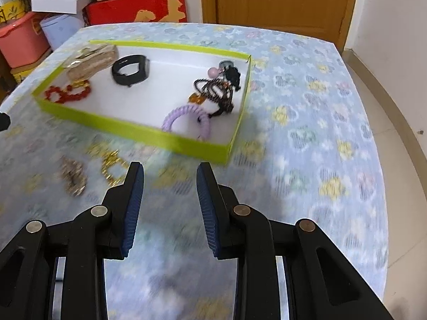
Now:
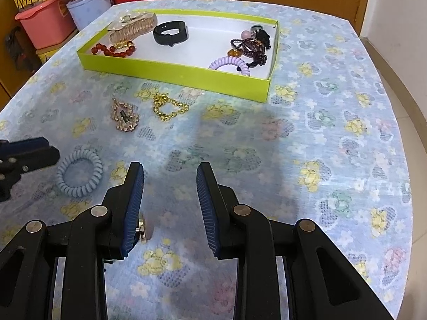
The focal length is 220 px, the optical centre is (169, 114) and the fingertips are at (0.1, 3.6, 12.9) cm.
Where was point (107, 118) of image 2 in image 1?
[56, 175]
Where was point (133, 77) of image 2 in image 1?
[86, 126]
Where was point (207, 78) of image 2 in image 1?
[159, 137]
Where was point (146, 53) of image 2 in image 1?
[101, 98]
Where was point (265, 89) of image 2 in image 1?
[226, 153]
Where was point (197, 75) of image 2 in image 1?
[148, 134]
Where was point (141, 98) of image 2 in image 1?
[91, 154]
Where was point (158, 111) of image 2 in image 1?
[106, 173]
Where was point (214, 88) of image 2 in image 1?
[168, 145]
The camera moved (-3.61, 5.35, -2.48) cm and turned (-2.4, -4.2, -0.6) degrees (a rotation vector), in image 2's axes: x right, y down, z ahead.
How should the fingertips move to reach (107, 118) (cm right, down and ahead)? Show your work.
In image 1: (56, 175)
Lens distortion: too large to triangulate
Depth by eye: about 24.9 cm
Right of the camera: about -7.2 cm
Down from the camera: about 0.5 cm
From the fingertips = (right, down, depth) - fingertips = (-7.2, 0.5, 24.9) - (0.1, 3.6, 12.9) = (-7.3, -3.1, 12.0) cm
Between the fingers? no
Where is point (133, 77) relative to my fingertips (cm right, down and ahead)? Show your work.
In image 1: (86, 126)
Lens distortion: small
Without the rotation = (86, 126) rotated by (2.4, 4.2, 0.6) degrees = (104, 116)
Shift in y = 116 - 77 = 39 px
Pixels from centre = 116 - 114 = 2 px
Depth = (focal length * move down - pixels from centre * move ahead) / shift = (220 * 5.35 - 2 * (-2.48)) / 39 = (1177 - (-4.96)) / 39 = 1181.96 / 39 = 30.3 cm
Right of the camera = (x - centre x) * depth / focal length = (133 - 169) * 30.3 / 220 = -5.0 cm
Down from the camera = (y - centre y) * depth / focal length = (77 - 114) * 30.3 / 220 = -5.1 cm
From the fingertips = (right, down, depth) - fingertips = (-5.0, -5.1, 30.3) - (0.1, 3.6, 12.9) = (-5.1, -8.7, 17.4) cm
Between the fingers? no
